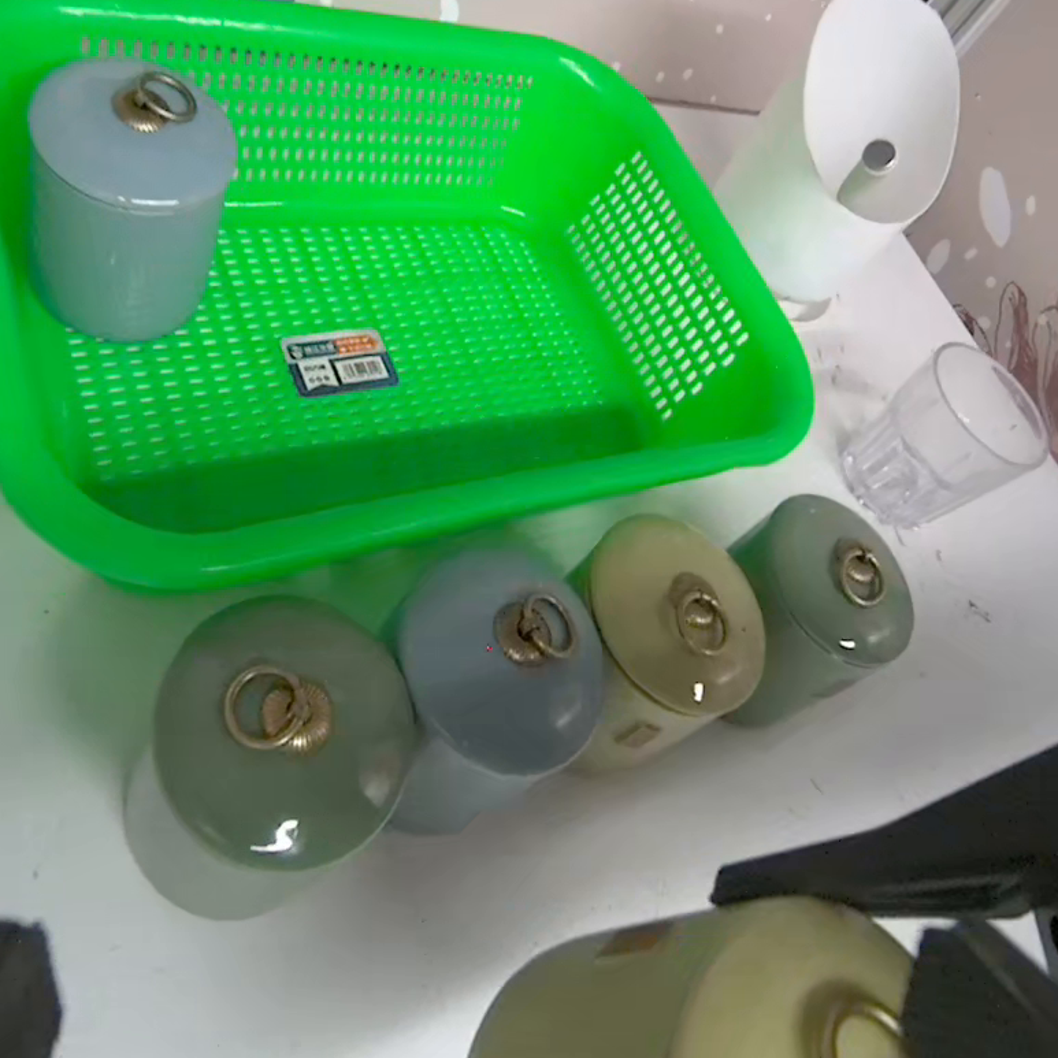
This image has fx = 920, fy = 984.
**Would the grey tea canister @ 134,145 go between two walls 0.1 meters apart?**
yes

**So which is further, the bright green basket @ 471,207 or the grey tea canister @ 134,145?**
That would be the bright green basket.

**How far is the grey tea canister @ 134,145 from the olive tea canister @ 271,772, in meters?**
The distance is about 0.23 meters.

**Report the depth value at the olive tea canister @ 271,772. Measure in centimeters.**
Somewhere near 26 centimeters.

